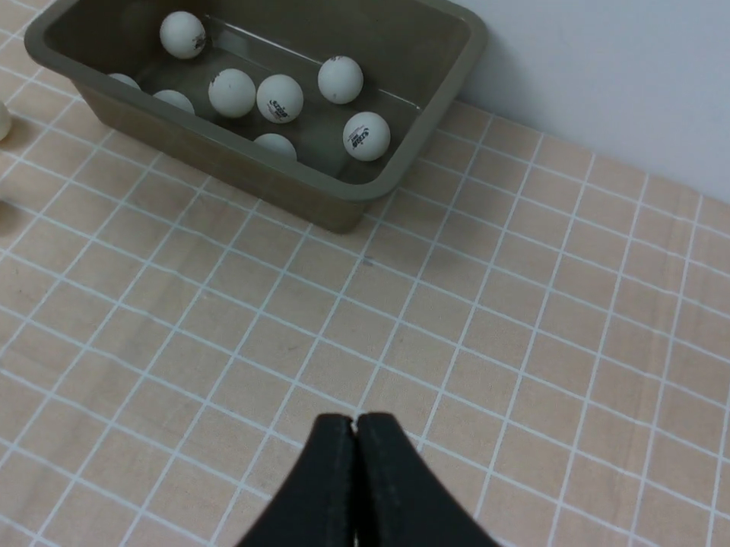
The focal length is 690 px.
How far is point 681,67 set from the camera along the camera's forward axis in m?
0.542

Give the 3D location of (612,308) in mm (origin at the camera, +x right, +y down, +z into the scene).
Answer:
(190, 27, 542)

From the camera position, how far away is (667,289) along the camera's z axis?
55.7 cm

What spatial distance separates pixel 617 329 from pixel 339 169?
0.835 feet

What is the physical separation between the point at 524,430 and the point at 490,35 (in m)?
0.326

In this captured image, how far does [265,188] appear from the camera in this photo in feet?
1.742

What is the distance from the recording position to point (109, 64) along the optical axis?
1.913 feet

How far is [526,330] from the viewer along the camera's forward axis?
522mm

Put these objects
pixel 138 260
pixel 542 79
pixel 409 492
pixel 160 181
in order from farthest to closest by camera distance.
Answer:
pixel 542 79 > pixel 160 181 > pixel 138 260 > pixel 409 492

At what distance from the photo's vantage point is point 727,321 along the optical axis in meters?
0.547

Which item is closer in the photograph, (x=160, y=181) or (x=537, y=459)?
(x=537, y=459)

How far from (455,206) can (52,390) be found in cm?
33.9

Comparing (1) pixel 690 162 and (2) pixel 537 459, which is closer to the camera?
(2) pixel 537 459

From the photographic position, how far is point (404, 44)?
60.2cm

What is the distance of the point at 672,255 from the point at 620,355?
11.1 centimetres

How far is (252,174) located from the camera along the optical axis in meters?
0.517

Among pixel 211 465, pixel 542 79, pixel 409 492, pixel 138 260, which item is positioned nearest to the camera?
pixel 409 492

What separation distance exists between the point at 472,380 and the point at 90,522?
26.9 cm

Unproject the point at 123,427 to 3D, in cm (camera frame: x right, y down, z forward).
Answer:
(-15.9, 10.2, 44.8)

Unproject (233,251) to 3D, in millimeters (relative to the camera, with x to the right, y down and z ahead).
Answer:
(-102, -17, 530)

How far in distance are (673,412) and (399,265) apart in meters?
0.222

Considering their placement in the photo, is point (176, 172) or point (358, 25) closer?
point (176, 172)

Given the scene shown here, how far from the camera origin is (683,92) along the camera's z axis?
555 mm
